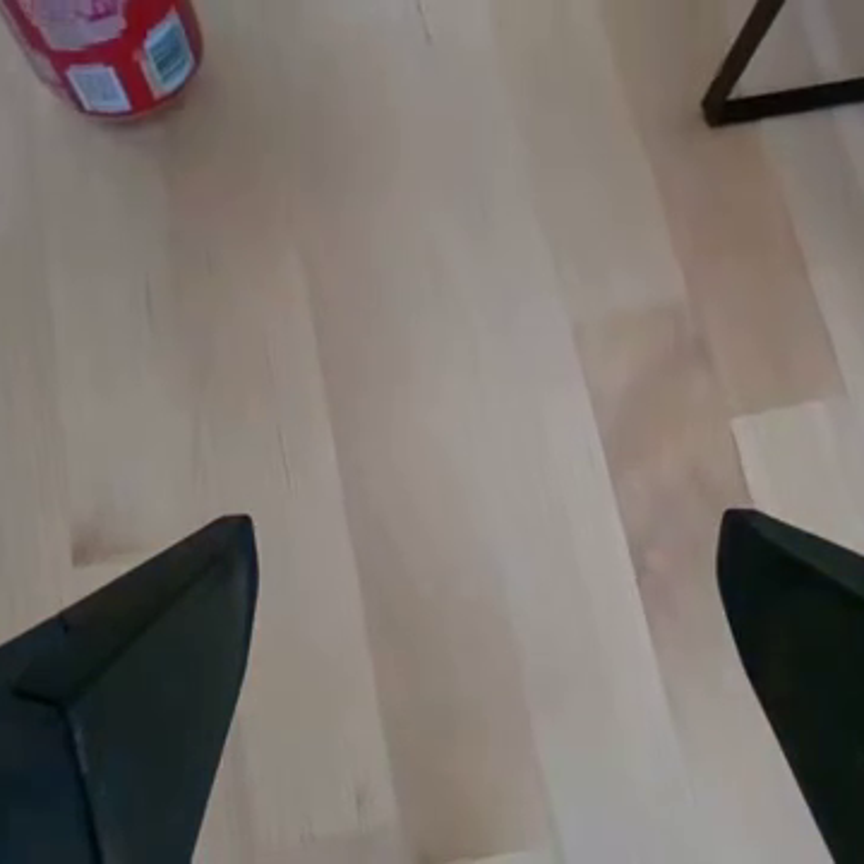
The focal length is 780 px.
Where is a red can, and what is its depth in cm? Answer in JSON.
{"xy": [114, 49], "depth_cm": 27.0}
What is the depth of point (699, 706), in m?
0.256
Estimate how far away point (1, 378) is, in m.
0.280
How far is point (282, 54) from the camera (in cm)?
31.6
